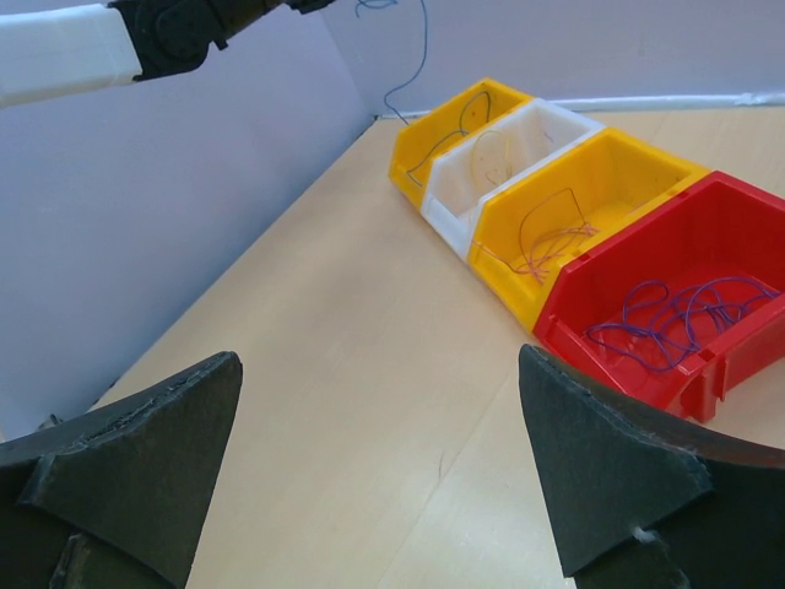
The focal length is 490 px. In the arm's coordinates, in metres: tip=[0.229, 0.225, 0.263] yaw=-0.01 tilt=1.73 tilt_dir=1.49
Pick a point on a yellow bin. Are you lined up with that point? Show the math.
Yellow bin: at (615, 178)
Where the gripper would land if lowered vertically: below the picture
Offset right in the picture ≈ 0.160 m
Offset up in the picture ≈ 0.336 m
Picture right, in the arm's axes = (cos(yaw), sin(yaw)) = (cos(-0.01), sin(-0.01)) = (1.000, -0.010)
Picture up, in the arm's axes = (-sin(yaw), cos(yaw)) = (0.010, 1.000)
Move = offset right · picture right + offset up · picture up = 0.160 · (1.000, -0.010) + 0.336 · (0.010, 1.000) = (0.163, 0.334) m
New position = tip + move = (0.229, 0.225) + (0.163, 0.334) = (0.392, 0.559) m
Distance to move = √(0.163² + 0.334²) = 0.372 m
Lined up (within 0.02 m)? 0.372 ≥ 0.02, so no
